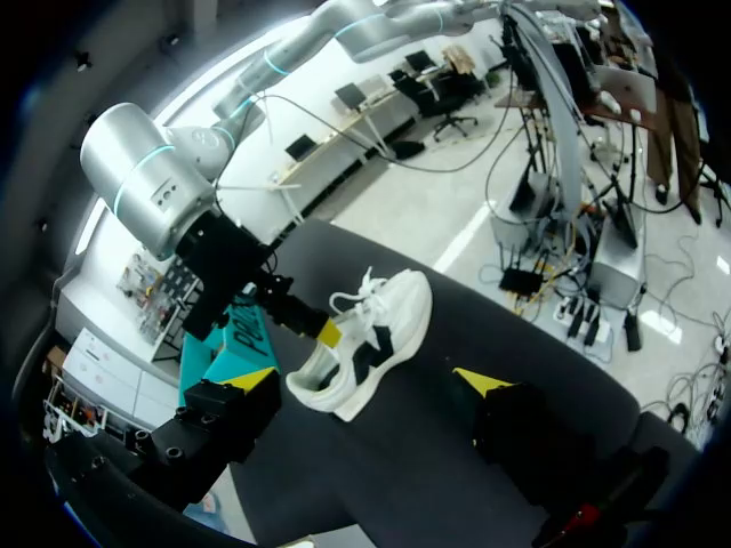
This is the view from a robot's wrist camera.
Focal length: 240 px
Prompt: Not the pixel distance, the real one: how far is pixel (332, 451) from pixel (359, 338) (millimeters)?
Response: It's about 212 millimeters.

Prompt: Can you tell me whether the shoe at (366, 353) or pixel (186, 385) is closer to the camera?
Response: The shoe at (366, 353).

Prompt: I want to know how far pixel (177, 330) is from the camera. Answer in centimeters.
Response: Approximately 273.4 centimeters.

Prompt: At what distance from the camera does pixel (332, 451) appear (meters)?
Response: Its depth is about 0.331 meters.

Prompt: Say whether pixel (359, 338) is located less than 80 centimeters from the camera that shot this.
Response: Yes

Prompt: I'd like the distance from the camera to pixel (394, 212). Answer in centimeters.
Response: Somewhere near 211.9 centimeters.

